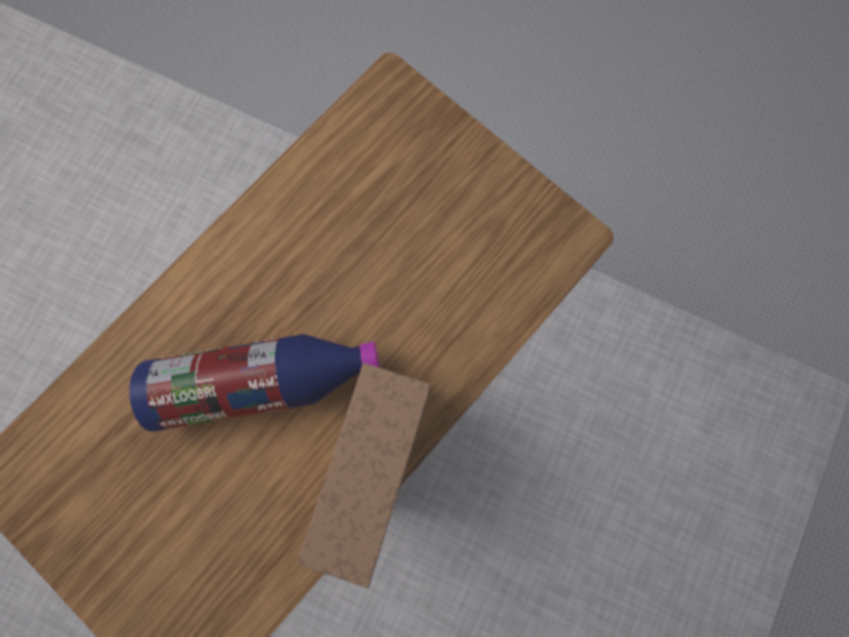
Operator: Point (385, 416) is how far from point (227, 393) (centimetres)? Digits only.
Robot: 19.4
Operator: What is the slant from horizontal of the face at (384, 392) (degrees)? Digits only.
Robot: 0
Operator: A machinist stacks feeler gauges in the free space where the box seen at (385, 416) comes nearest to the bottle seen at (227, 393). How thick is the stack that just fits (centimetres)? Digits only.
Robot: 0.5
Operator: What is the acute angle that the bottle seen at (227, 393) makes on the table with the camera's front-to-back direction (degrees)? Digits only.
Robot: 82
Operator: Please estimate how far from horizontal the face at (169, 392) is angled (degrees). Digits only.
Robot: 4
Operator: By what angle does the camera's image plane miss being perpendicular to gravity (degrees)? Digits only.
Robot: 9
